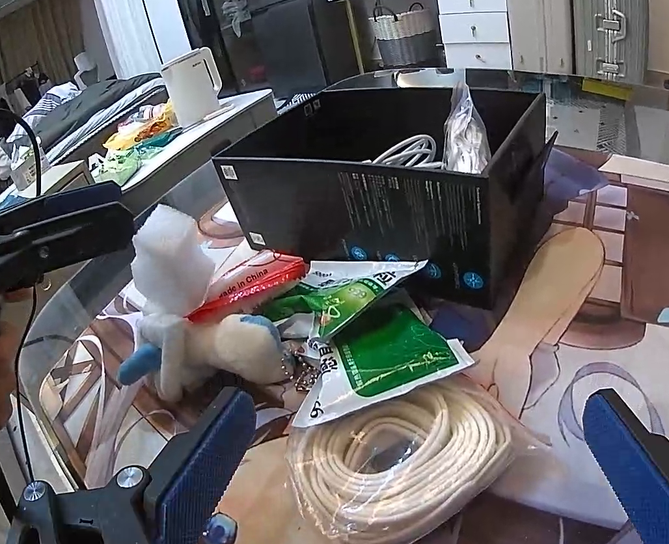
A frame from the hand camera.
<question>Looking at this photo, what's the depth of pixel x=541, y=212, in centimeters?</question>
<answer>Around 23.0 centimeters.</answer>
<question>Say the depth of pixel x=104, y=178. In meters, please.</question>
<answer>Around 0.864 meters.</answer>
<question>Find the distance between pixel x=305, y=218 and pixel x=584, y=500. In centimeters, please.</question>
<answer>Around 19.0 centimeters.</answer>
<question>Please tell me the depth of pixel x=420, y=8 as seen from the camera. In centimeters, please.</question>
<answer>Around 198.3 centimeters.</answer>
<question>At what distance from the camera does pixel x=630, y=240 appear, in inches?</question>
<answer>Around 7.4 inches.</answer>
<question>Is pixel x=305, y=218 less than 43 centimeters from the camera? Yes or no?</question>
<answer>Yes.</answer>
